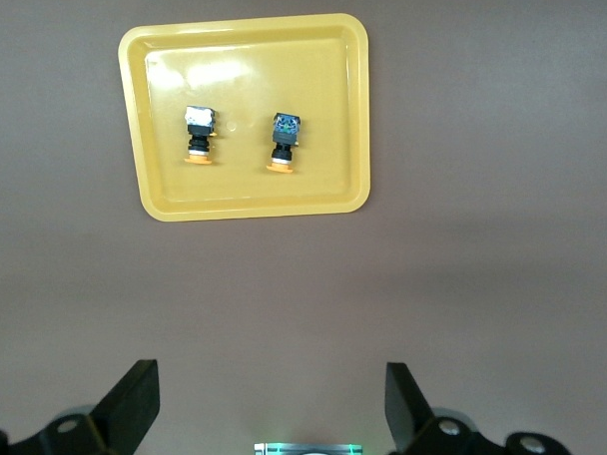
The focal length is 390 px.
Tell me how far into the scene the yellow tray at pixel (251, 195) sits, measured from the camera. Reply in plain English.
Depth: 0.590 meters.
If I'm looking through this camera, how far away is the spot at (450, 179)? Reply in plain English.
I'd estimate 0.577 meters.
Give me the depth of the spot at (231, 132). Reply in plain English.
I'd estimate 0.568 meters.
Compare the depth of the spot at (352, 9) and the spot at (533, 316); which is closer to the camera? Reply in plain English.
It looks like the spot at (352, 9) is nearer.
If I'm looking through this camera, how far away is the spot at (32, 130)? Reply in plain English.
Its depth is about 0.568 meters.
